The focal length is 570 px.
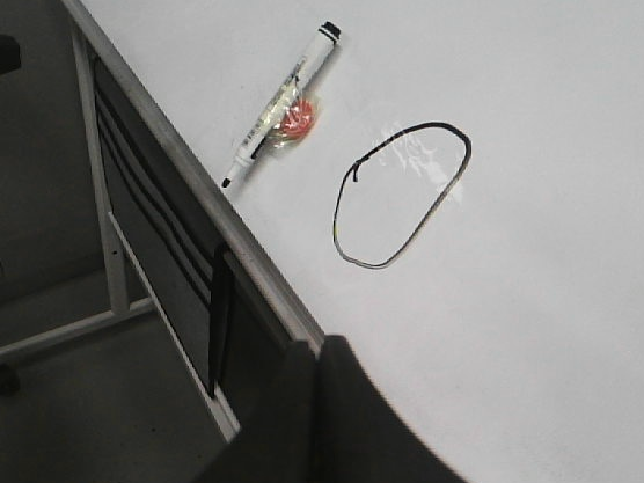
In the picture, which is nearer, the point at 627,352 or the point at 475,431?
the point at 627,352

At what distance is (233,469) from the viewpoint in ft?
0.23

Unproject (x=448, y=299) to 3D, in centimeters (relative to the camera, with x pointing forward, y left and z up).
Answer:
(31.6, -7.0, -3.2)

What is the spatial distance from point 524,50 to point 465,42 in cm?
3.8

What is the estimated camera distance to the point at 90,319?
1.31 meters

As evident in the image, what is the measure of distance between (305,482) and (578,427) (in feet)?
0.79

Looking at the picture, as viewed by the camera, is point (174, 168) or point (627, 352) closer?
point (627, 352)

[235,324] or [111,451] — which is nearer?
[235,324]

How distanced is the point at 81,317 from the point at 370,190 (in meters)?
1.19

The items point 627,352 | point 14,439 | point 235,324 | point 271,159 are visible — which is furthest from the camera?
point 14,439

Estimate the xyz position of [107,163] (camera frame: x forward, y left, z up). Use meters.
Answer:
(0.883, 0.335, 0.121)

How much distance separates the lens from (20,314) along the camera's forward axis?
1.35m

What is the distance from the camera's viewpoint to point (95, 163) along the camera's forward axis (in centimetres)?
94.6

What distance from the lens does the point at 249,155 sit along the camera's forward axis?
40.5 cm

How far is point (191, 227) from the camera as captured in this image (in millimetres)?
607

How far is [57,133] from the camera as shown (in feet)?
3.56

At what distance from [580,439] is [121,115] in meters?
0.62

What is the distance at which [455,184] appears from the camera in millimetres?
327

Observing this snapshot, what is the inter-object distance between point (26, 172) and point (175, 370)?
20.90 inches

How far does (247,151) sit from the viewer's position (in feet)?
1.32

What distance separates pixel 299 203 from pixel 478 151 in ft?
0.42

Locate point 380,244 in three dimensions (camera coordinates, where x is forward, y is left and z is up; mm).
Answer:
(349, -36, -2)

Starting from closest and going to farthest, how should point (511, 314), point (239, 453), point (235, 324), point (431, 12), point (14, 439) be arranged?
point (239, 453) → point (511, 314) → point (431, 12) → point (235, 324) → point (14, 439)
